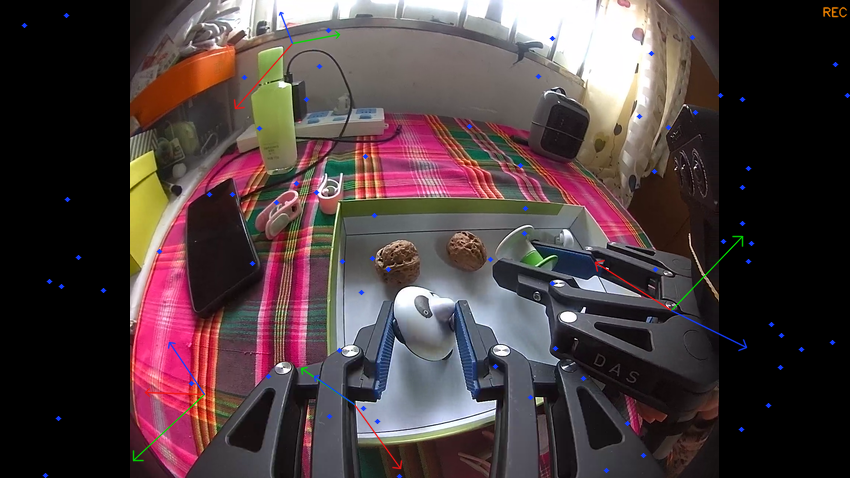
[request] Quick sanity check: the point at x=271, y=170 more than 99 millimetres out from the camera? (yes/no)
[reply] Yes
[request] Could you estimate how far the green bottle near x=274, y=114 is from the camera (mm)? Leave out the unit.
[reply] 168
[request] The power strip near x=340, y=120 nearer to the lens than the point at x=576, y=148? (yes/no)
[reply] Yes
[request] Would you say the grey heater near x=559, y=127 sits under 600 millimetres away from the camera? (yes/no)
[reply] Yes
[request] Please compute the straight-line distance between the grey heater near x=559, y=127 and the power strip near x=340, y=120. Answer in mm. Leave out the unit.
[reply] 369
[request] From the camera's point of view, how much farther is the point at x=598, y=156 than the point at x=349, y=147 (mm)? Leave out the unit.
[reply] 251
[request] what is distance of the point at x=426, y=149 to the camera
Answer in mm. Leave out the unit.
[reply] 288
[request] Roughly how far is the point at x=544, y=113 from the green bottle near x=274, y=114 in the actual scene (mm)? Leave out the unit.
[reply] 402
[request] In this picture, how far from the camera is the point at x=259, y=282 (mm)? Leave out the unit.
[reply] 135
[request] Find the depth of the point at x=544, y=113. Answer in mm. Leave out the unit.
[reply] 302
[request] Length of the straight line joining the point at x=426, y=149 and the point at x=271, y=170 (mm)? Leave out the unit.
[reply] 204
